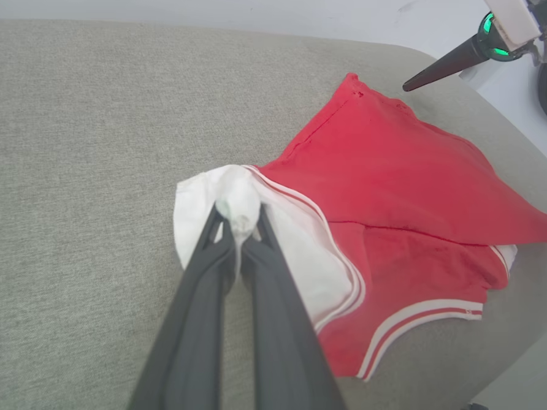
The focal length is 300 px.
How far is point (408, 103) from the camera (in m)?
0.428
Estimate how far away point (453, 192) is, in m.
0.304
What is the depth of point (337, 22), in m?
0.729
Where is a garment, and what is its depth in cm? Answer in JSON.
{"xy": [428, 220], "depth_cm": 27.9}
